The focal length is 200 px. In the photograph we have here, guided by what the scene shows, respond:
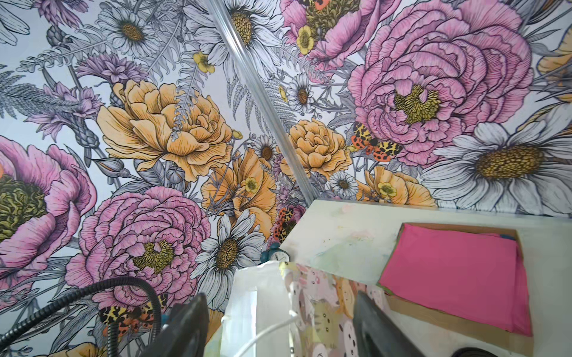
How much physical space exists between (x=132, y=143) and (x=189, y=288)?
1.416 feet

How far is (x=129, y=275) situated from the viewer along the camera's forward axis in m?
0.534

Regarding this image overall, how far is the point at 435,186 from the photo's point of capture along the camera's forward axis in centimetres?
58.3

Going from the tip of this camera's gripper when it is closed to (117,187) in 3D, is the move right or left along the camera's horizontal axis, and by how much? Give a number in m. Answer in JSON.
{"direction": "left", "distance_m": 0.420}

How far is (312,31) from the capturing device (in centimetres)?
54.9

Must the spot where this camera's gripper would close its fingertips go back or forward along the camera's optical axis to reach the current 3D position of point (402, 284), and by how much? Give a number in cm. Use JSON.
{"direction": "forward", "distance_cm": 33.8}

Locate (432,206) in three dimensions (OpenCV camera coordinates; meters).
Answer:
(0.469, 0.057, 0.619)

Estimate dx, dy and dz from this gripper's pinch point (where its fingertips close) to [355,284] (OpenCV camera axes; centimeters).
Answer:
(12.2, 10.0, 23.5)

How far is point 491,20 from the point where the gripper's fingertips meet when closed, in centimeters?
55.4

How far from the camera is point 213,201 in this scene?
2.223 ft

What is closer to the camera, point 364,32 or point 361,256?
point 364,32

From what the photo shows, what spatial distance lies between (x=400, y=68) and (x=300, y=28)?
0.946 ft

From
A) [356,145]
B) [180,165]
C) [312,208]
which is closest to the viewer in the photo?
[180,165]

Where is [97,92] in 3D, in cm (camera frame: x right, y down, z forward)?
(-44.6, -21.3, 48.7)

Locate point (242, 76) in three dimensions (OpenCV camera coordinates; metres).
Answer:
(-0.141, -0.377, 0.738)

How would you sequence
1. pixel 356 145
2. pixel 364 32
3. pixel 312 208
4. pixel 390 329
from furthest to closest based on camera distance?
pixel 312 208 → pixel 356 145 → pixel 364 32 → pixel 390 329

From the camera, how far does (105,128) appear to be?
0.497 metres

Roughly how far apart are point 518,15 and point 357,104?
307mm

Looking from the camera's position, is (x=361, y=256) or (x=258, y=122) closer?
(x=361, y=256)

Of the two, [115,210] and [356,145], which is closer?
[115,210]

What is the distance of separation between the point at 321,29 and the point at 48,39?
627 millimetres

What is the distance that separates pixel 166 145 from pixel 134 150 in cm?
7.8

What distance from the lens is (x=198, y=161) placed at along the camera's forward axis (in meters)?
0.642

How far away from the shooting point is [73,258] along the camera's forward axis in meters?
0.464

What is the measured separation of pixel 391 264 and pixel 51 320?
0.787m

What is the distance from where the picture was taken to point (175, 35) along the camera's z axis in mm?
594

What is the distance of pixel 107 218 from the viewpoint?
50.2 cm
